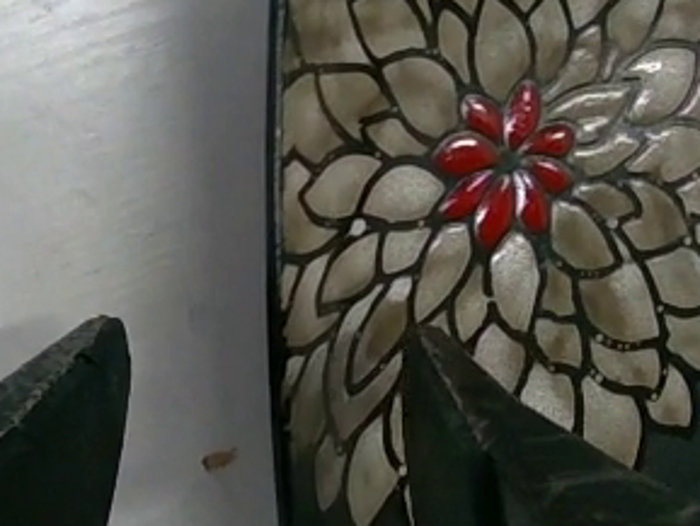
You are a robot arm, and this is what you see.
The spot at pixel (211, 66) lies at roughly 7 in from the camera.
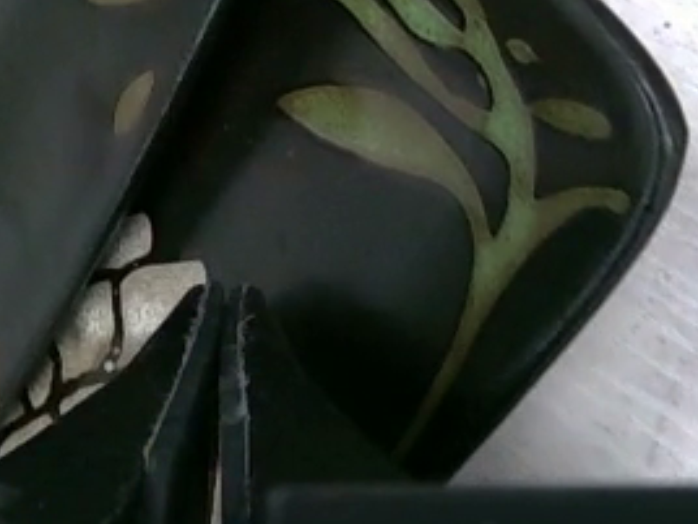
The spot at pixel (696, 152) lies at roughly 6 in from the camera.
